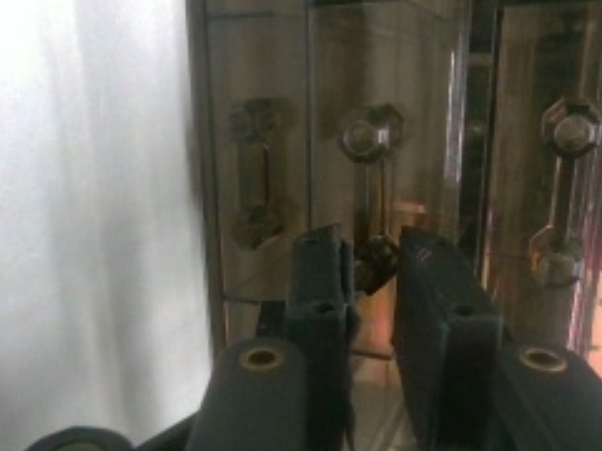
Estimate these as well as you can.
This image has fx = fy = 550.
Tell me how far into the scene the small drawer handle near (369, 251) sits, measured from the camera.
10.0 cm
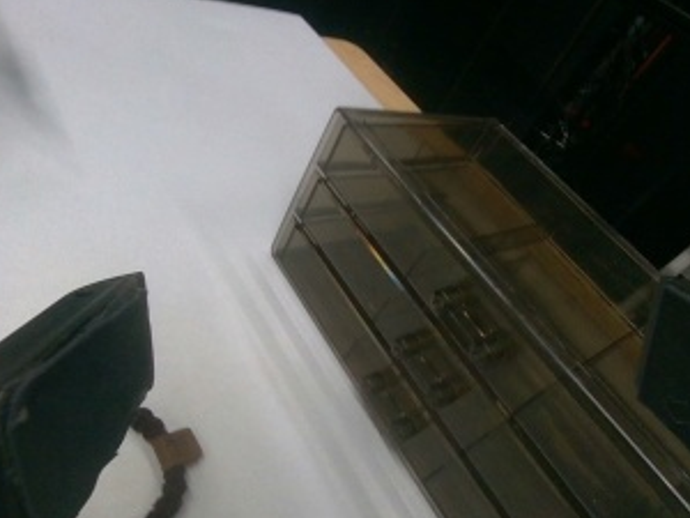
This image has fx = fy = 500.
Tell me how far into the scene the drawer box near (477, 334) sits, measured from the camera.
19.4 cm
